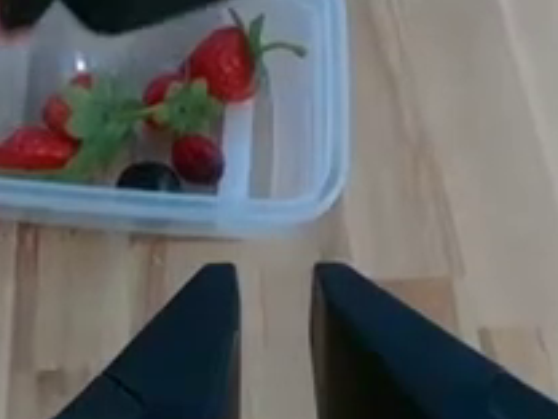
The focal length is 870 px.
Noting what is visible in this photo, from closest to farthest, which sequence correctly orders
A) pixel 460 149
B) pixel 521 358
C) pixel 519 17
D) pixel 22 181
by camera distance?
pixel 22 181
pixel 521 358
pixel 460 149
pixel 519 17

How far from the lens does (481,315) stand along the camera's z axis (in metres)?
0.34

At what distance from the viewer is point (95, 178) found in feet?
1.10

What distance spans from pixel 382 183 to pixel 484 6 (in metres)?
0.12

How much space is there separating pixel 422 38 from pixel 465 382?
34.8 cm

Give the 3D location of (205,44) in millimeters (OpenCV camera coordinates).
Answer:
(-31, -68, 351)

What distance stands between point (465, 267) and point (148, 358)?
28.9 centimetres

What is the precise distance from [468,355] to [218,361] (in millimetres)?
23

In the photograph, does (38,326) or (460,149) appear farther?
(460,149)

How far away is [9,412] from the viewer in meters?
0.30

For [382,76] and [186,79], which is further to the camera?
[382,76]

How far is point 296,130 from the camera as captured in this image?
1.200 feet

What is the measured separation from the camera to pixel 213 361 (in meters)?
0.08

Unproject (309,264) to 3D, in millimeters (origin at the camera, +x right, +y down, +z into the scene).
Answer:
(11, 21, 345)

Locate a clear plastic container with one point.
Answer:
(105, 124)

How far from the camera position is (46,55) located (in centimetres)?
37.1

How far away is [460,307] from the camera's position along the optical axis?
34.5 cm

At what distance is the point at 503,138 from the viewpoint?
15.17 inches
